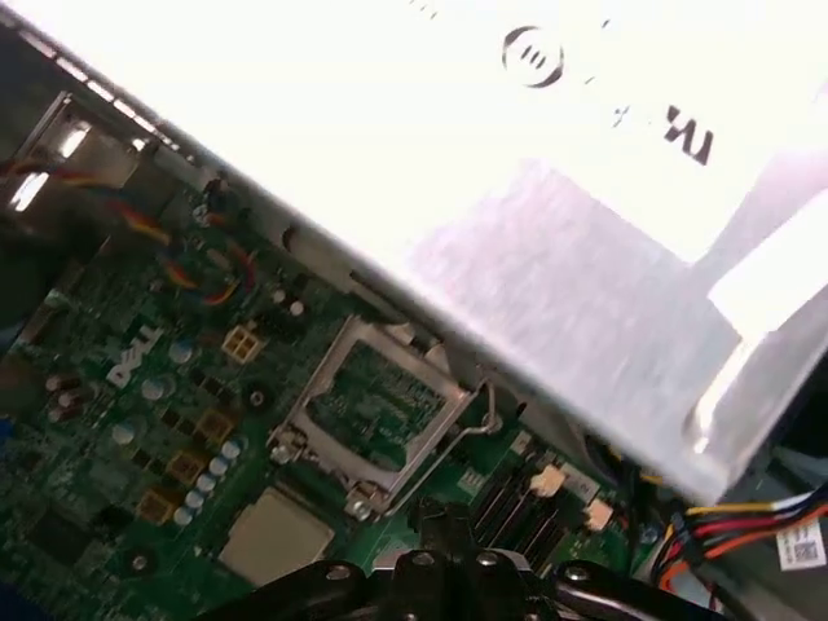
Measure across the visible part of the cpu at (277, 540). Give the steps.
True span ≈ 3.6 cm
Edges: (242, 576), (311, 506)
Span in the image = √((311 - 242)² + (576 - 506)²) = 98 px
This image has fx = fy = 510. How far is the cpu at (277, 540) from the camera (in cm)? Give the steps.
Distance from the camera = focal length · true span / span in the image = 510 · 3.6 / 98 = 18.7 cm
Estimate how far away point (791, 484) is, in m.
0.20
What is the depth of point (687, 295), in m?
0.05
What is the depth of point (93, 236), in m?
0.16
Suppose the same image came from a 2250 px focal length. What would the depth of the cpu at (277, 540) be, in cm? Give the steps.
Distance from the camera = focal length · true span / span in the image = 2250 · 3.6 / 98 = 82.7 cm
